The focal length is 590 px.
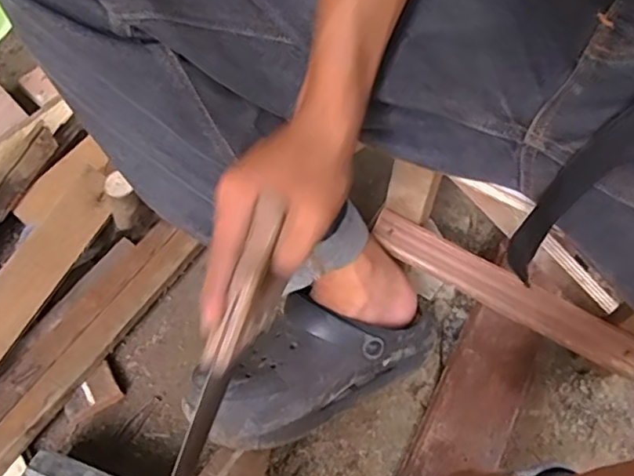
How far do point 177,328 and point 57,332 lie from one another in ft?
0.426

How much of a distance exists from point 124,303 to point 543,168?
472 mm

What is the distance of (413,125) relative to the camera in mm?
454

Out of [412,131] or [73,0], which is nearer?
[73,0]

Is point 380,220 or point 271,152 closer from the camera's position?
point 271,152

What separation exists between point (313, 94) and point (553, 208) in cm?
17.2

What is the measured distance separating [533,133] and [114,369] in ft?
1.664

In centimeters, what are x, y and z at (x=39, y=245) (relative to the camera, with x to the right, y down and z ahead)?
(-29.8, 0.9, 63.0)

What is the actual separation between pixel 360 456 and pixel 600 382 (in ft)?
0.909

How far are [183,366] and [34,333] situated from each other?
16.7 cm

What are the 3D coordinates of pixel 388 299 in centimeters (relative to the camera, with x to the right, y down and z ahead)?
(7.0, 6.2, 57.9)

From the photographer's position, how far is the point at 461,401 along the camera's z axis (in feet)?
2.017

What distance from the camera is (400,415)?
0.624 m

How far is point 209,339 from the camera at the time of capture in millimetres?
368

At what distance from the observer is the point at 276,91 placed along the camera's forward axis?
1.474 feet

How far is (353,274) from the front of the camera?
552 millimetres

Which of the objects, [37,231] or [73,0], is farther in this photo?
[37,231]

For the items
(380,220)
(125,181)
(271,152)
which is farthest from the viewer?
(380,220)

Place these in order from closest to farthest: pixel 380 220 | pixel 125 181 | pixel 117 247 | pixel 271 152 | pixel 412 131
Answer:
pixel 271 152 < pixel 412 131 < pixel 125 181 < pixel 380 220 < pixel 117 247

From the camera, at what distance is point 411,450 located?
23.47 inches

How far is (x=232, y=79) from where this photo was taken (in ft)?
1.419

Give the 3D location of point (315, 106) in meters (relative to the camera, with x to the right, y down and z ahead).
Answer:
(-0.001, -0.081, 0.371)

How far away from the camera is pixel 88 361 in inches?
24.80
